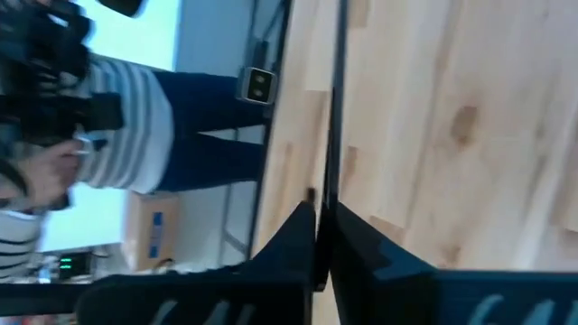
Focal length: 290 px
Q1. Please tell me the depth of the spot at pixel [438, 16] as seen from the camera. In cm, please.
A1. Somewhere near 27 centimetres.

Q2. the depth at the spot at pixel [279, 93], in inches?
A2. I'd say 18 inches.

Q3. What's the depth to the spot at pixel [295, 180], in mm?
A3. About 419 millimetres from the camera.

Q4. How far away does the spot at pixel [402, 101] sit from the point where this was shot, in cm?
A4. Maybe 30 centimetres.

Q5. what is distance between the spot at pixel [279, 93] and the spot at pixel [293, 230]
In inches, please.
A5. Straight line: 16 inches.

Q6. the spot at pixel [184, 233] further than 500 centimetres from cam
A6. no

